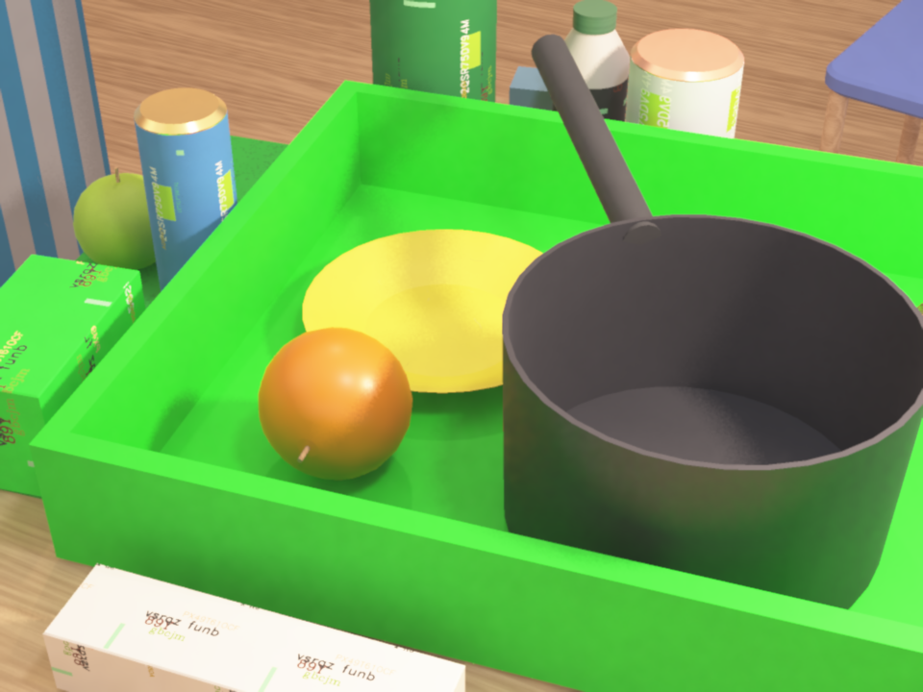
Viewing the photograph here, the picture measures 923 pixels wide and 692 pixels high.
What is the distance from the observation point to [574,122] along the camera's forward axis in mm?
793

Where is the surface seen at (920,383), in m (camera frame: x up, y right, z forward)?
(-0.018, 0.212, 0.651)

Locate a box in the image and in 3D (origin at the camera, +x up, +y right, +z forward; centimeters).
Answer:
[54, 346], at (0.0, -21.1, 72.9)

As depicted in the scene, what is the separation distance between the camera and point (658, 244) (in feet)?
2.44

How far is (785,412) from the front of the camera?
0.78 metres

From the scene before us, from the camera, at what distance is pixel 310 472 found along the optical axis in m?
0.72

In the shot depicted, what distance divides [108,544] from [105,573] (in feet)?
0.13

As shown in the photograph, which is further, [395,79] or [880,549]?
[395,79]

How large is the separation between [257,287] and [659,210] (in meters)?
0.27

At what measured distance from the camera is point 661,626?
599mm

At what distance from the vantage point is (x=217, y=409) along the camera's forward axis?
0.80 meters

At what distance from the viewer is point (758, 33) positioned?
10.260ft

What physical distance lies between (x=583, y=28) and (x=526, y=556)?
472 millimetres

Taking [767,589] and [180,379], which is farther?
[180,379]

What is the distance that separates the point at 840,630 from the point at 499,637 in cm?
15.3

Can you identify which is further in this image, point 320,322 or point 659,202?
point 659,202

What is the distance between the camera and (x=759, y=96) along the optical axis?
288.2 centimetres

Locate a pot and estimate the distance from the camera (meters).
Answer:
(705, 386), 0.797 meters

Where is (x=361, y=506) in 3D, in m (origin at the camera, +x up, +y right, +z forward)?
(-0.072, -0.044, 0.628)
